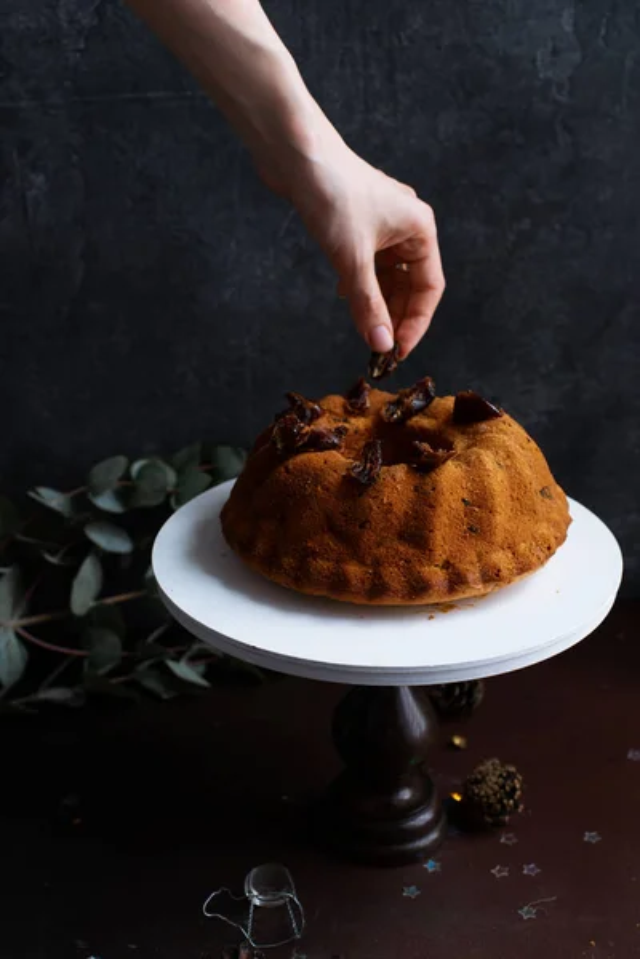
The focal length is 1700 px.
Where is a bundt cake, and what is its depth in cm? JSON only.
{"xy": [394, 499], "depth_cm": 106.4}
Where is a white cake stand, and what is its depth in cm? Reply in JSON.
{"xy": [383, 659], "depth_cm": 100.3}
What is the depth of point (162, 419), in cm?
140.9
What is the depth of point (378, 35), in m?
1.300
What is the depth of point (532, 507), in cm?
109.2
